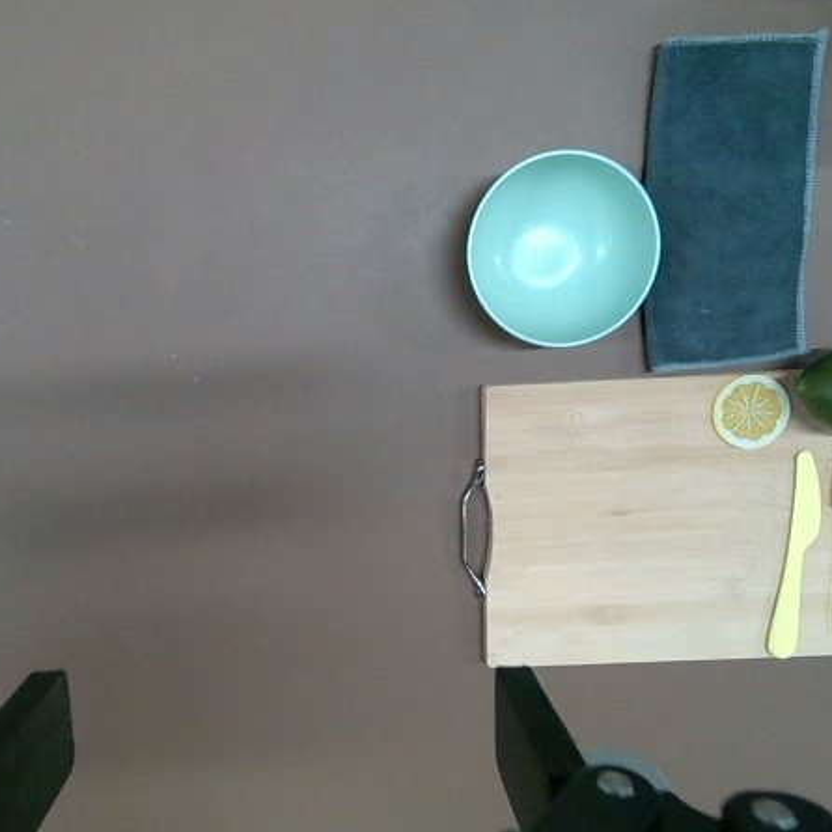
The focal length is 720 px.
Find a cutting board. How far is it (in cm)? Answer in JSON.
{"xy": [640, 530], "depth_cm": 57.4}
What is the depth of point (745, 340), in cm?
55.4
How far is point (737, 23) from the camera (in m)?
0.517
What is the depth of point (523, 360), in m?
0.564
